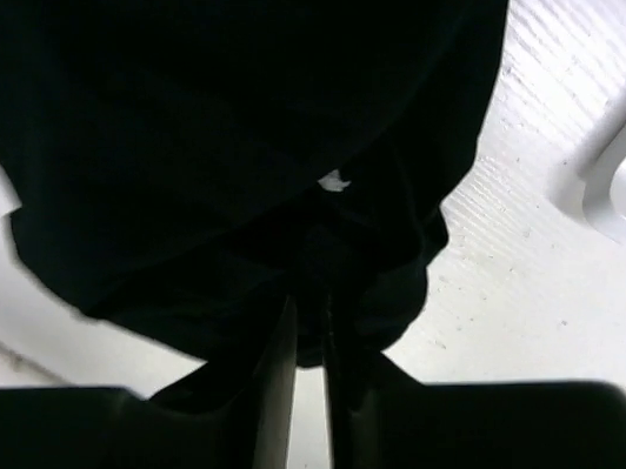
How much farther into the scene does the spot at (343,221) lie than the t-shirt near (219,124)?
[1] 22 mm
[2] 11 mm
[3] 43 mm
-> 3
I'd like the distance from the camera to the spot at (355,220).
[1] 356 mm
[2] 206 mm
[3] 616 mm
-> 2
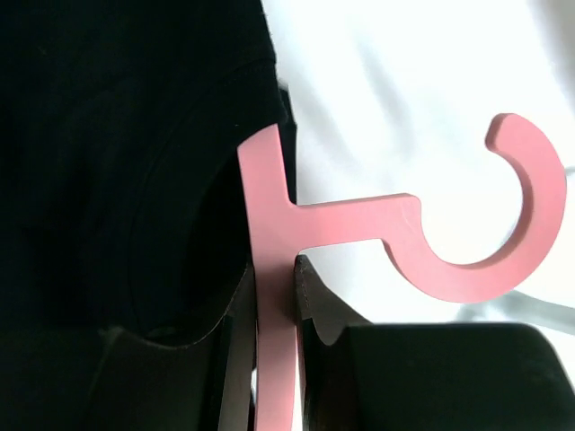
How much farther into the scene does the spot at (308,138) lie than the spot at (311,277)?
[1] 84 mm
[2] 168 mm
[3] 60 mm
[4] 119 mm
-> 2
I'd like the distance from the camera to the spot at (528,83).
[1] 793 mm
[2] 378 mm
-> 2
